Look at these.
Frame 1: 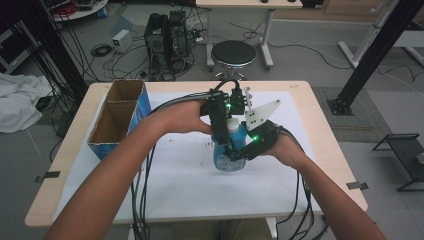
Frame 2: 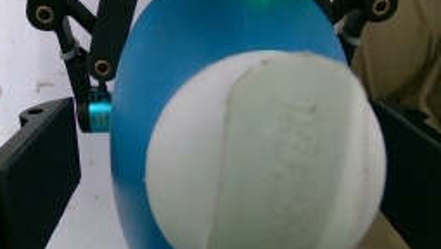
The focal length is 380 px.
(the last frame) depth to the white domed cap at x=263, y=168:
4 centimetres
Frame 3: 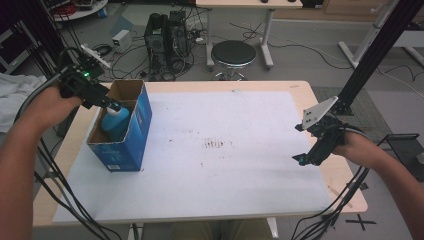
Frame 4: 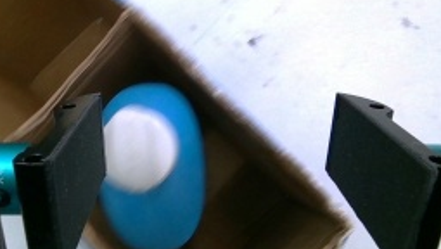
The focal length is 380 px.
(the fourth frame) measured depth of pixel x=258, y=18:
36 centimetres
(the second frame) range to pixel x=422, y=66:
45 centimetres
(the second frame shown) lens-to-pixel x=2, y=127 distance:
28 centimetres
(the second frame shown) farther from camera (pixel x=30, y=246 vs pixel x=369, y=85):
pixel x=369, y=85
